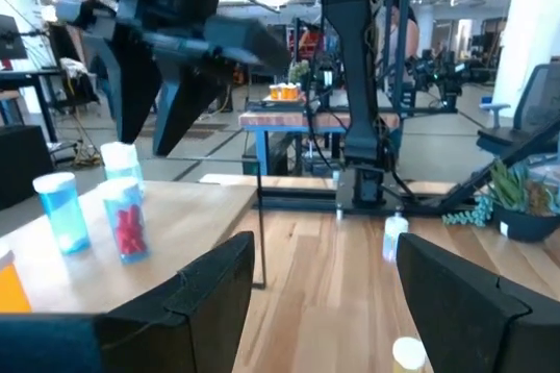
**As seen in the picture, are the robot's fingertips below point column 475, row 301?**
no

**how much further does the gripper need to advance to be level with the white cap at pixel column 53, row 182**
15.0 cm

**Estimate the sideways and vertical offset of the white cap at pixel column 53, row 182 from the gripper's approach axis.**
20.5 cm left and 2.8 cm down

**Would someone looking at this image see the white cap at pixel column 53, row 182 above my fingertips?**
yes

